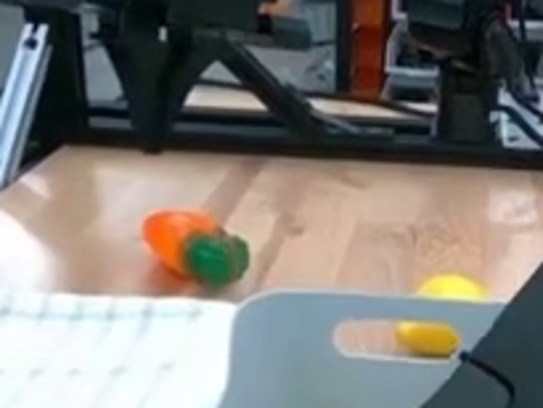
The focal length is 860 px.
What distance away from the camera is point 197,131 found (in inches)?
30.38

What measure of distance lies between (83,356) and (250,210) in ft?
0.658

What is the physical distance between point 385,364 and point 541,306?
0.334 m

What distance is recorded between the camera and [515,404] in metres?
0.063

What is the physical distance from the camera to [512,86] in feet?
2.393

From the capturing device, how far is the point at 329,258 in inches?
23.16

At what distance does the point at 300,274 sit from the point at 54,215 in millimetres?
191

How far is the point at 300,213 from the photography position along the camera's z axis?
2.136 ft

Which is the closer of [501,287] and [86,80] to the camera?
[501,287]

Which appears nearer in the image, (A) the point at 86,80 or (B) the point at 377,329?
(B) the point at 377,329

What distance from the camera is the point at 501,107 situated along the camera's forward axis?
2.418 feet

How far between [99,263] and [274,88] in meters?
0.236

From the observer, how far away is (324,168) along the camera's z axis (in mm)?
727

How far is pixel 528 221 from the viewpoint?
630 mm

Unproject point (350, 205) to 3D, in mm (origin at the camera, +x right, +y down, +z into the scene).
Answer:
(63, 1, 663)

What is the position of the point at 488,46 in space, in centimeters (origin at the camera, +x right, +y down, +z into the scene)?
(18.7, -13.7, 71.1)

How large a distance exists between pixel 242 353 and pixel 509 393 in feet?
1.127

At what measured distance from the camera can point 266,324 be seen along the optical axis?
0.406 metres

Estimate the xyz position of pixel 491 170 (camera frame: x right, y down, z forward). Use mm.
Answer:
(189, -28, 714)

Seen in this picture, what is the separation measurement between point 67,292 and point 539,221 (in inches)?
13.02
